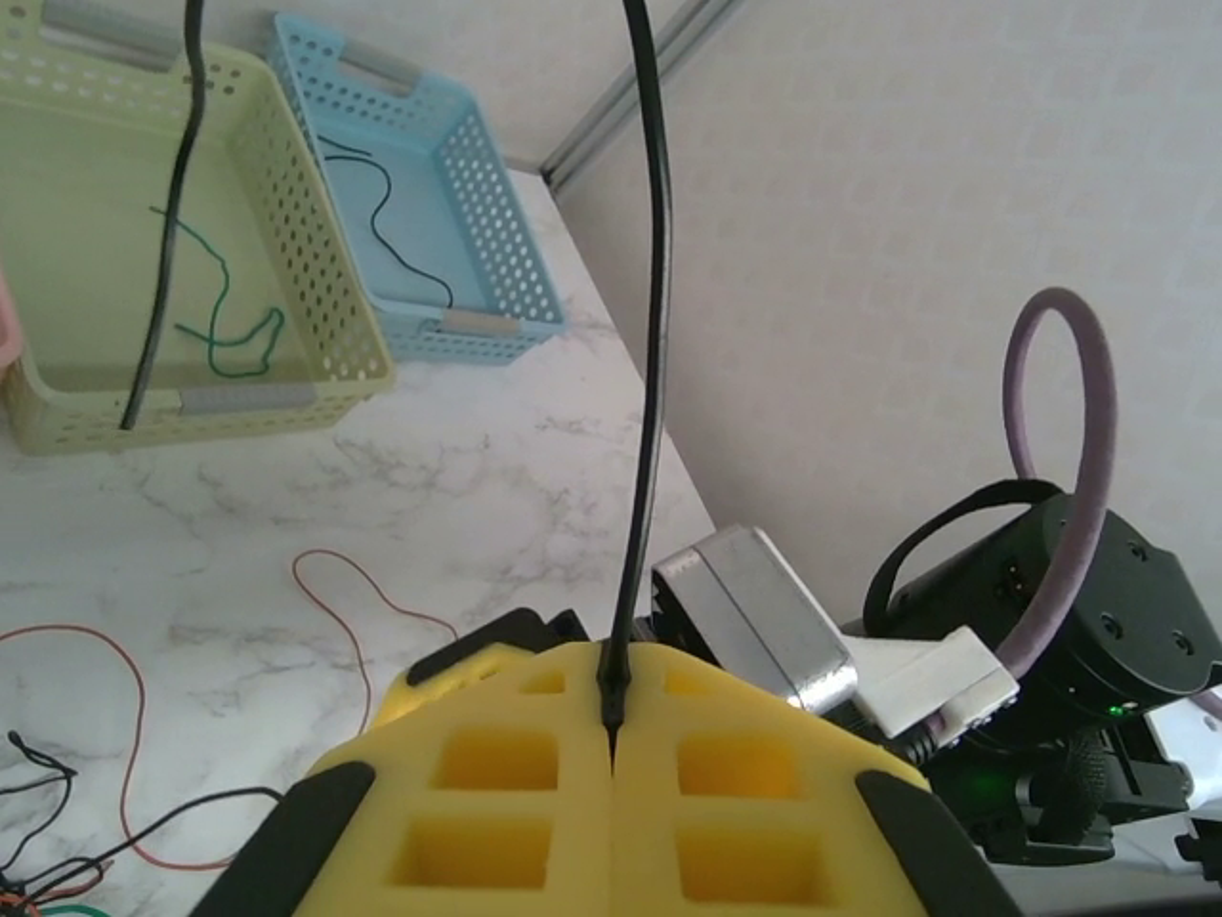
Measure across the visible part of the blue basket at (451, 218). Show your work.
Real size ≈ 31.0 cm
Opposite edges: (357, 43), (490, 363)
Size in the image = √((490 - 357)² + (363 - 43)²) = 347 px
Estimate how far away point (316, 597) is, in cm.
48.6
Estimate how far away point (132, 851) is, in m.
0.364
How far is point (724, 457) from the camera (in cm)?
90.3
